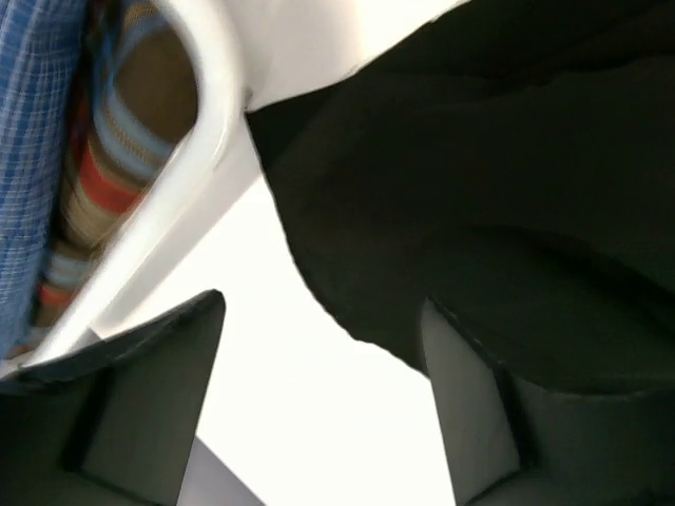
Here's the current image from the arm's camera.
### How far ahead of your fingertips is the cloth at (134,105), counting only the way the gripper faces? Tell me briefly.
Roughly 6.7 cm ahead of the tips.

### The gripper must shift which way to line up with the cloth at (134,105), left or right? Tell me briefly.
Left for the cloth at (134,105).

